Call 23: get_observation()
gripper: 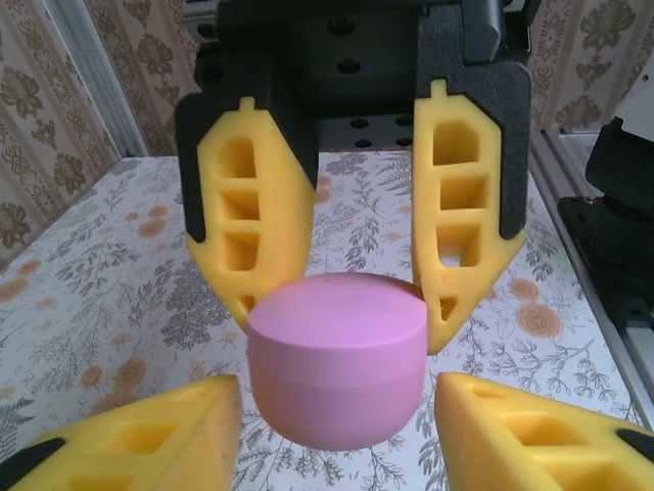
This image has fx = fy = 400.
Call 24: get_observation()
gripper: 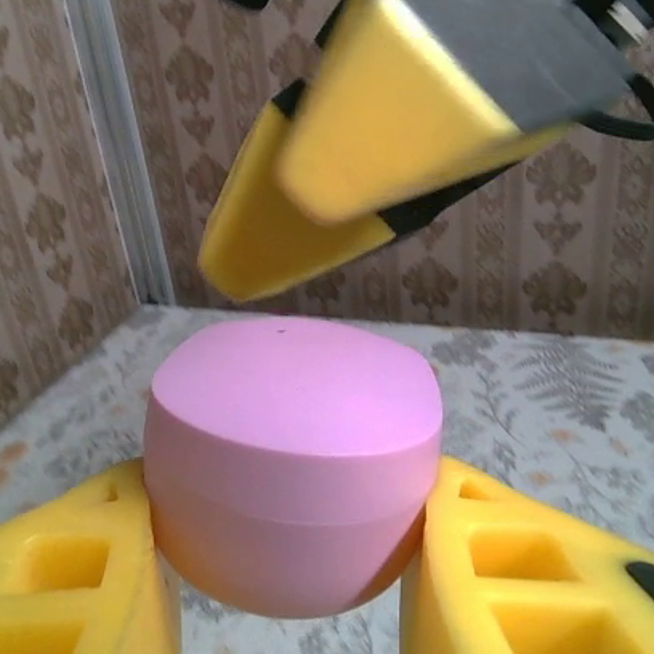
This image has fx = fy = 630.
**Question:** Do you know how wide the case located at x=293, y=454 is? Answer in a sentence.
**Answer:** It's about 3.6 cm across.

